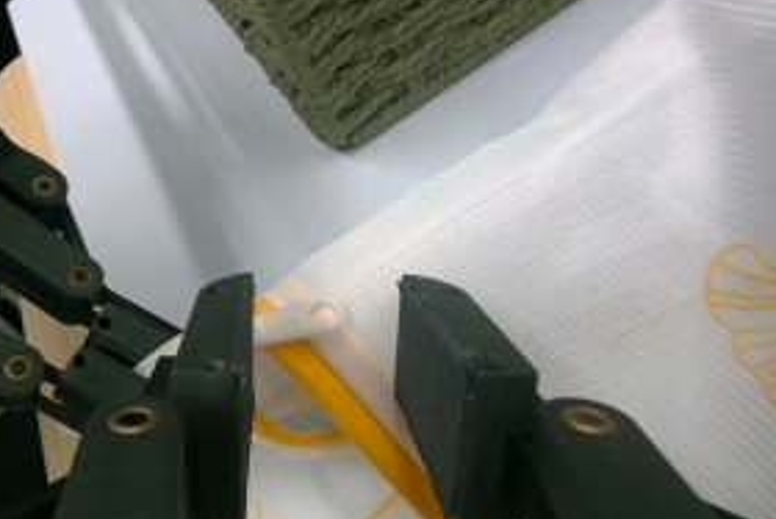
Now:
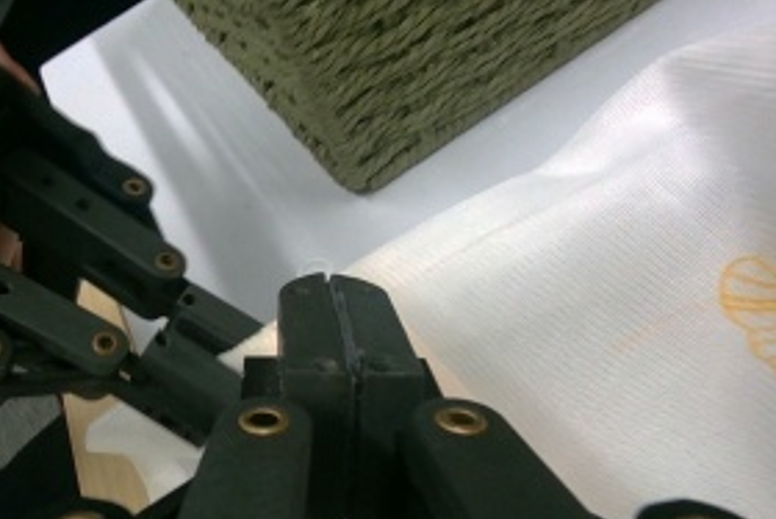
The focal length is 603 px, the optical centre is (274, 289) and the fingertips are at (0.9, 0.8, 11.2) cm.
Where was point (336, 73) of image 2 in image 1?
[309, 14]
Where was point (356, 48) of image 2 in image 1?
out of view
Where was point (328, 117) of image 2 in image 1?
[301, 66]
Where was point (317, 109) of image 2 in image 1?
[287, 56]
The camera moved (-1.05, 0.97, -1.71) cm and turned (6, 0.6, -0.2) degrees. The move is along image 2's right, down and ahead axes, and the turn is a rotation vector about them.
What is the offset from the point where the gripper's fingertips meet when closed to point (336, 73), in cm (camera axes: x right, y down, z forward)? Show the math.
Match in image 1: (309, 14)
Lens distortion: small
With the camera's turn undone = (309, 14) rotated by (-6, -0.6, 0.2) degrees = (302, 87)
Shift in x = 302 - 336 = -34 px
Pixels from centre = 302 - 274 = 28 px
Depth = (focal length * move right - pixels from centre * move ahead) / shift = (603 * (-1.05) - 28 * (-1.71)) / (-34) = (-633.15 - (-47.88)) / (-34) = -585.27 / (-34) = 17.2 cm
Right of the camera = (x - centre x) * depth / focal length = (336 - 274) * 17.2 / 603 = 1.8 cm
Down from the camera = (y - centre y) * depth / focal length = (73 - 289) * 17.2 / 603 = -6.2 cm
From the fingertips = (right, down, depth) - fingertips = (1.8, -6.2, 17.2) - (0.9, 0.8, 11.2) = (0.9, -7.0, 6.0) cm
Would the fingertips close on that exact spot? no
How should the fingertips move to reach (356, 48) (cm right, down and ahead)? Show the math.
Match in image 1: out of view, so can't triangulate
Depth ≈ 16.7 cm
Right of the camera = (x - centre x) * depth / focal length = (356 - 274) * 16.7 / 603 = 2.3 cm
Down from the camera = (y - centre y) * depth / focal length = (48 - 289) * 16.7 / 603 = -6.7 cm
From the fingertips = (right, down, depth) - fingertips = (2.3, -6.7, 16.7) - (0.9, 0.8, 11.2) = (1.4, -7.5, 5.5) cm
Would the fingertips close on that exact spot? no
